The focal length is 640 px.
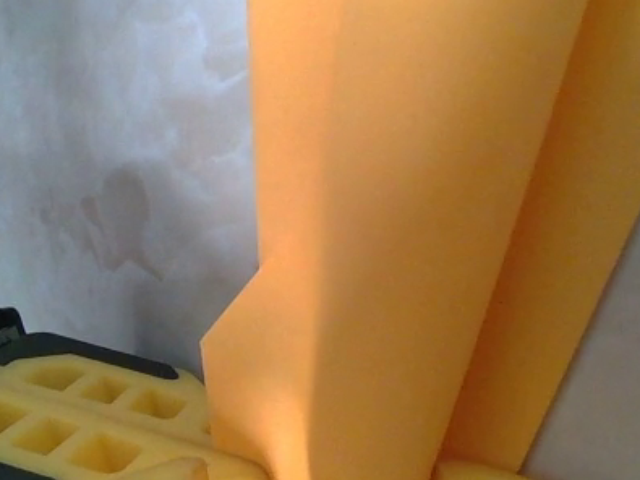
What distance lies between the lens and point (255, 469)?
0.111 meters

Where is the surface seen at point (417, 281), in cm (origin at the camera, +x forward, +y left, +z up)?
(7.9, -1.2, -0.5)

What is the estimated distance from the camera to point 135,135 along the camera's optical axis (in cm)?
15.3

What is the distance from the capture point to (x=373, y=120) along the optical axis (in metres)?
0.079

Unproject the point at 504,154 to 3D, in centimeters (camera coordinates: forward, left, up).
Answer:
(7.0, -2.0, 0.9)

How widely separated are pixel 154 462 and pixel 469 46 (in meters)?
0.086

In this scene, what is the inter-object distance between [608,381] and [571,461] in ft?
0.041

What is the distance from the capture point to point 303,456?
0.341 feet

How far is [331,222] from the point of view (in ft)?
0.290

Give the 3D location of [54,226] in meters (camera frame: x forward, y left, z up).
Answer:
(0.202, 0.085, 0.004)

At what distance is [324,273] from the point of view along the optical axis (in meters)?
0.093

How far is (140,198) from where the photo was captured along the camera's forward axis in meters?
0.156

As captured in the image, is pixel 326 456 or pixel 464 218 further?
pixel 326 456

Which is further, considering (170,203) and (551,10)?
(170,203)

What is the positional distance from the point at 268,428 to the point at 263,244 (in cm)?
3.2

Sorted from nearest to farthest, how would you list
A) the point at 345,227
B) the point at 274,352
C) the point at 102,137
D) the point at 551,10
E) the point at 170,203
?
the point at 551,10
the point at 345,227
the point at 274,352
the point at 170,203
the point at 102,137

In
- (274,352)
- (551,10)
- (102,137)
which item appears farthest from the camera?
(102,137)

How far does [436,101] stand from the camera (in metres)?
0.072

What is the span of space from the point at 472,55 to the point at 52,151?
0.160 meters

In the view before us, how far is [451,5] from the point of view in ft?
0.227

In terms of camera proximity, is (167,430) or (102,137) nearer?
(167,430)
